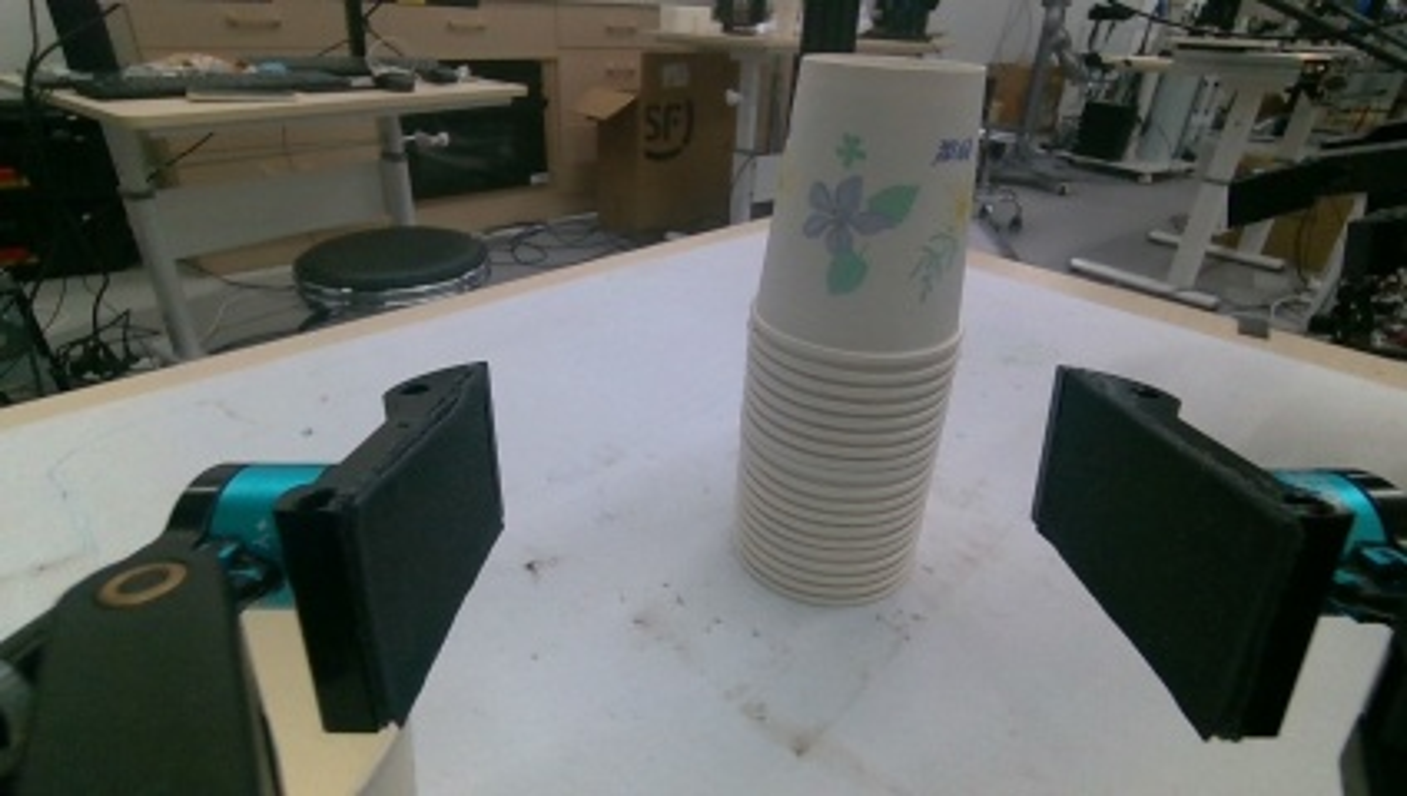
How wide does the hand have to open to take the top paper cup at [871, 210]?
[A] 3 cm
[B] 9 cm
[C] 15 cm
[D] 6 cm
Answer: D
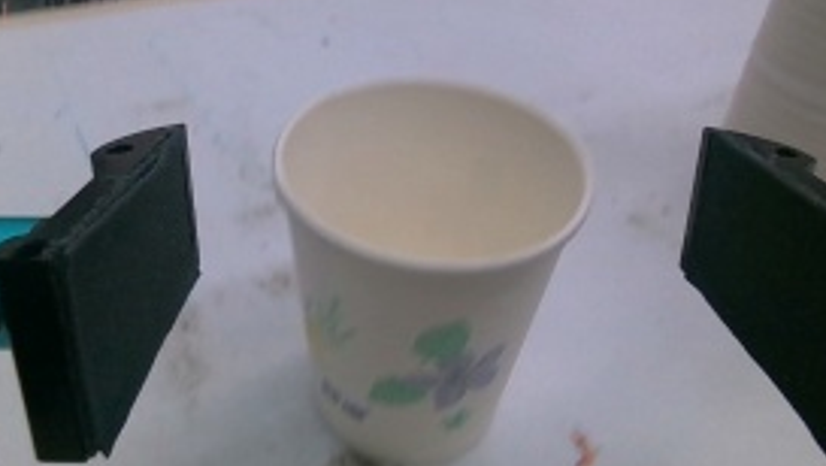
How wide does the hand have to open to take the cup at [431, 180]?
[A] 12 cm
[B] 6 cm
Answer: B
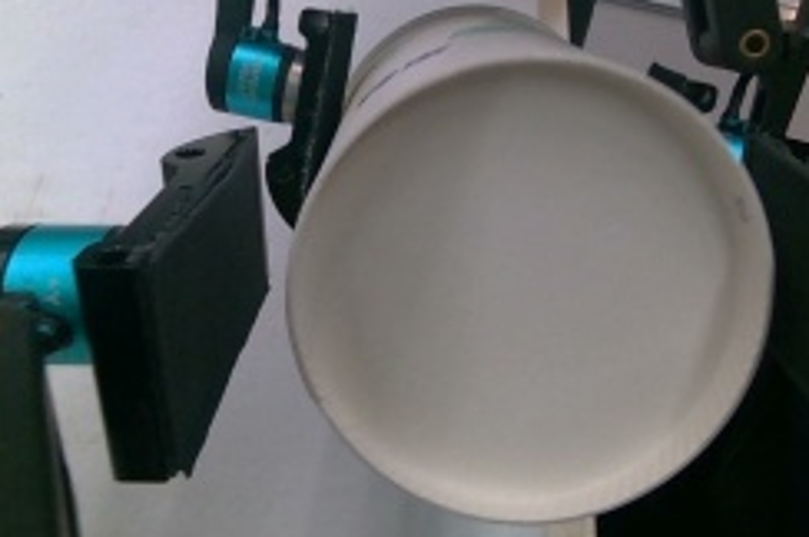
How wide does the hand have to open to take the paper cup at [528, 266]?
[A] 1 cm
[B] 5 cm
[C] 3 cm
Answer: B
